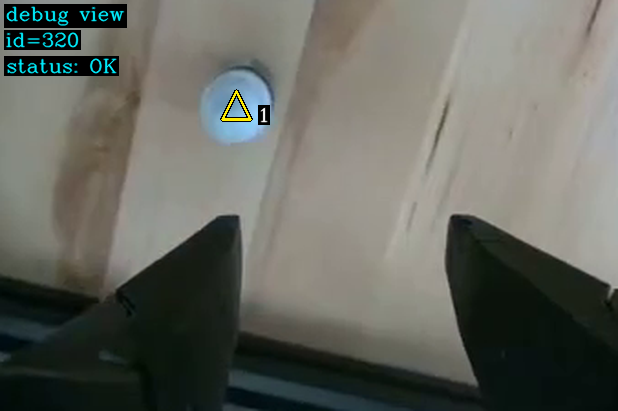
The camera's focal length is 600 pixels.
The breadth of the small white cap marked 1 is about two centimetres.
